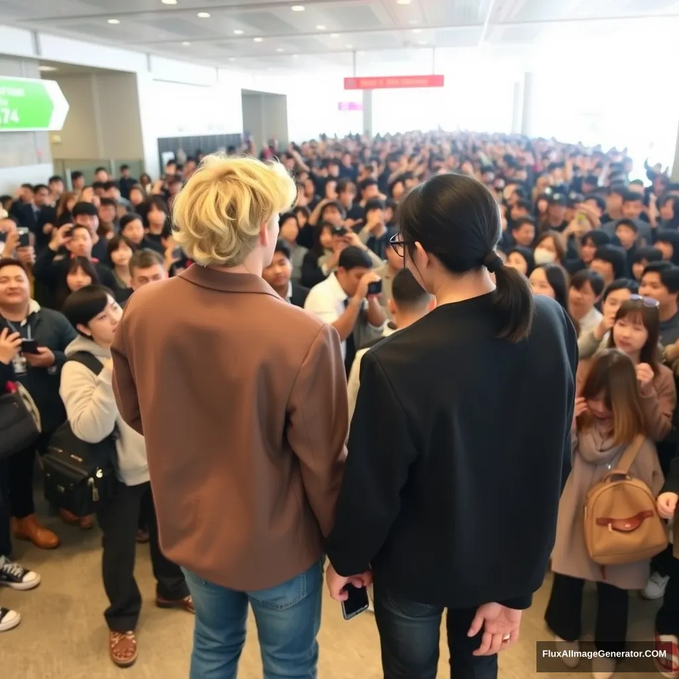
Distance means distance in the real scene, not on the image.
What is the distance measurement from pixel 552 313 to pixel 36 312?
102 inches

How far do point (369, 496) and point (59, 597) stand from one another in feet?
6.94

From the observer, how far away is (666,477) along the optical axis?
234 centimetres

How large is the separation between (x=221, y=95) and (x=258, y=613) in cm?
1796

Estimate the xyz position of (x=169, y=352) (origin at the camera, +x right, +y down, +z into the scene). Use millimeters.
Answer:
(-352, 27, 1242)

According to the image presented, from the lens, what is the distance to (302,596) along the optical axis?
4.69ft

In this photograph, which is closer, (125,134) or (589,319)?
(589,319)

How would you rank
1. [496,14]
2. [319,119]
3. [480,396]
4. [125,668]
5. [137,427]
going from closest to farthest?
[480,396], [137,427], [125,668], [496,14], [319,119]

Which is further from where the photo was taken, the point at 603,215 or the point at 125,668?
the point at 603,215

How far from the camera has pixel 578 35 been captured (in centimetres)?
1170

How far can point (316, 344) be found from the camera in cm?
118

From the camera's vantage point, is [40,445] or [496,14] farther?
[496,14]

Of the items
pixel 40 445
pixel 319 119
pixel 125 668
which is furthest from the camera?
pixel 319 119

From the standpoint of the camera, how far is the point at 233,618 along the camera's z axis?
1533mm

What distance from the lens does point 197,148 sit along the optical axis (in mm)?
15758

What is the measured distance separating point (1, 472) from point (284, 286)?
1.67 meters

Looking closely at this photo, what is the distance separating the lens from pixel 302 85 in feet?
83.3

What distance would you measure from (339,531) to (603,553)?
4.00 feet

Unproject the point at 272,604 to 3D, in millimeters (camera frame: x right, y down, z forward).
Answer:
(-157, 623, 1413)

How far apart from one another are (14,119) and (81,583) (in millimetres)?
8085

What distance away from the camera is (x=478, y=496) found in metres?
1.21

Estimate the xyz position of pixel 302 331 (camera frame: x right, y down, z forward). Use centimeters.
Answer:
(-7, -2, 118)

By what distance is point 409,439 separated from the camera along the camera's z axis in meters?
1.14
